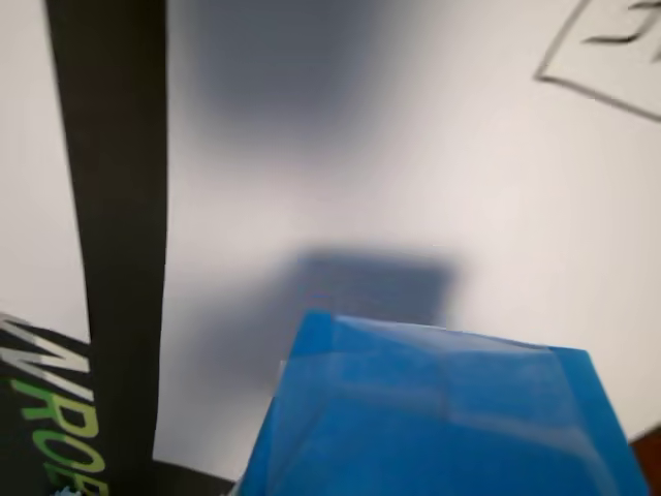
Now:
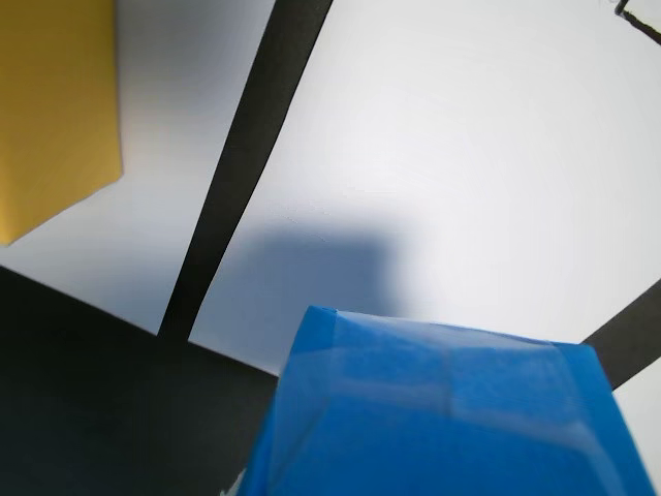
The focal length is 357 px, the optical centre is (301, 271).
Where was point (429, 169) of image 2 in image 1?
out of view
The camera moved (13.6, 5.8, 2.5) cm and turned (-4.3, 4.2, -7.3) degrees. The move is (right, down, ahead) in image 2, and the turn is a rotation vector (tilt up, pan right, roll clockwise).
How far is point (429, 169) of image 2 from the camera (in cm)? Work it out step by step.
In image 1: out of view, so can't triangulate
Depth ≈ 12.8 cm
